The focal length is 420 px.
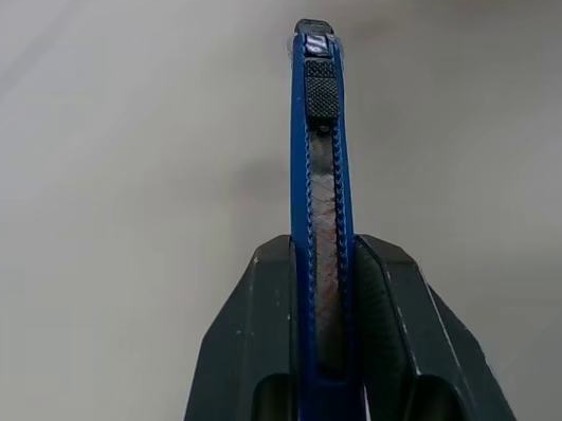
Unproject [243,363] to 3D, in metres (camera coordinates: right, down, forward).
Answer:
(-0.005, 0.022, 0.060)

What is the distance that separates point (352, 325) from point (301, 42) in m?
0.082

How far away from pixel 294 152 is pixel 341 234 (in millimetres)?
27

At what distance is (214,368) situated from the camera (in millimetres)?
61

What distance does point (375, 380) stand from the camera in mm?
70

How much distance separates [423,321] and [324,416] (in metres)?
0.027

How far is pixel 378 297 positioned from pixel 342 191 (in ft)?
0.107

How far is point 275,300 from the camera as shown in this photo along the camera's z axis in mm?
67

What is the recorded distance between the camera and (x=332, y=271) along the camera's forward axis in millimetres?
85

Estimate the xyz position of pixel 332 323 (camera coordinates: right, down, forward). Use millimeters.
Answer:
(10, 22, 80)

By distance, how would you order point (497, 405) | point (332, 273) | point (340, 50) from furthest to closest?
point (340, 50), point (332, 273), point (497, 405)

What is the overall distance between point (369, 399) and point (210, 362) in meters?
0.031

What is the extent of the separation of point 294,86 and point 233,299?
6.9 centimetres

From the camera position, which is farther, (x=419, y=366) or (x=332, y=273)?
(x=332, y=273)

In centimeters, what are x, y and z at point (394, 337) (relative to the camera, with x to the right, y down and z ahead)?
(1.7, 2.0, 6.3)

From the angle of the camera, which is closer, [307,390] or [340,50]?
[307,390]

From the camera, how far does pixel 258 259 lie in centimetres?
7.9

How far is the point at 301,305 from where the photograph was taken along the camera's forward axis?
8.1cm

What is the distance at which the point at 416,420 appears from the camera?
61 millimetres

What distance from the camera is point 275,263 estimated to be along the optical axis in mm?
77

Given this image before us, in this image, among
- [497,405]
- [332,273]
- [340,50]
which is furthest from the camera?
[340,50]

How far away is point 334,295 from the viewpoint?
0.270 ft

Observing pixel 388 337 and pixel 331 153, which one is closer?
pixel 388 337
